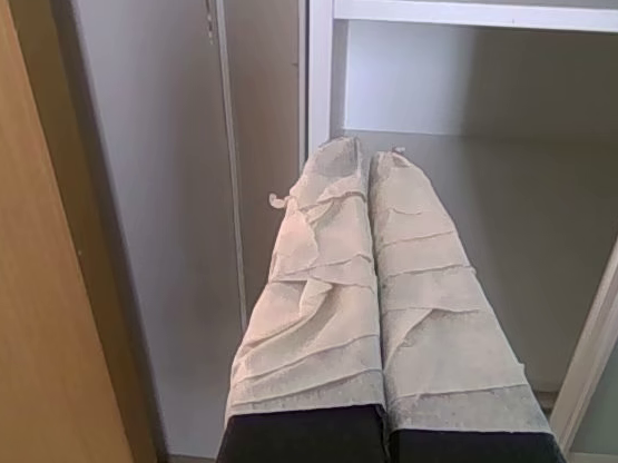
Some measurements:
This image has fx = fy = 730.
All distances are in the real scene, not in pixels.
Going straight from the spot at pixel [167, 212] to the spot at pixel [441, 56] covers 0.590 meters.
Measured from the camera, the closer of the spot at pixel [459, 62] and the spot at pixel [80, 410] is the spot at pixel [80, 410].
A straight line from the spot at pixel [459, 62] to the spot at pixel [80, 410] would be 0.704 meters long.
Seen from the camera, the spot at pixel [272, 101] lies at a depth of 0.492 meters.
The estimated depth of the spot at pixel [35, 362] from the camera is 0.532 meters.
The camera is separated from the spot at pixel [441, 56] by 1.015 meters.
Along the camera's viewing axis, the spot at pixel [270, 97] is 0.489 meters out.
